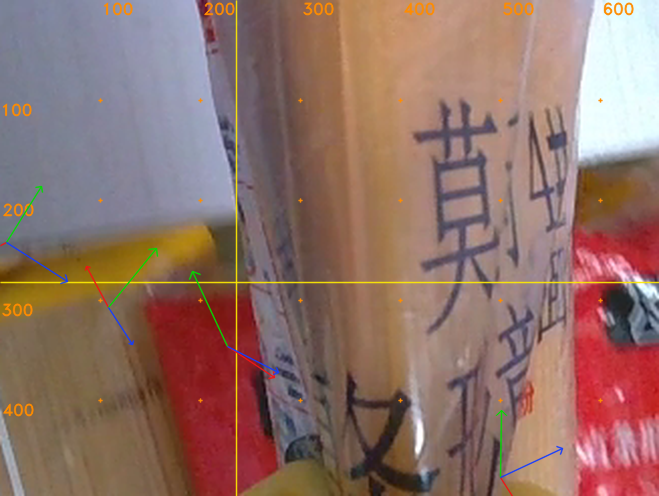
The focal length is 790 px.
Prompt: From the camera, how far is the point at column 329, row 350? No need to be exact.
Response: Around 7 centimeters.

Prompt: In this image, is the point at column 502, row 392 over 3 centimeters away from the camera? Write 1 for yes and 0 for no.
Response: 1

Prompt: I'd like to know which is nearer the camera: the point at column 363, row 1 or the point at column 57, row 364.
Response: I'd say the point at column 363, row 1.

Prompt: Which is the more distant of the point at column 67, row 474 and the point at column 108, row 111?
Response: Looks like the point at column 67, row 474.

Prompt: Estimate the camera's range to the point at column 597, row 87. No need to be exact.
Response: 21 centimeters, roughly.

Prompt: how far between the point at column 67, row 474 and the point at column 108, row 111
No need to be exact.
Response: Somewhere around 9 centimeters.

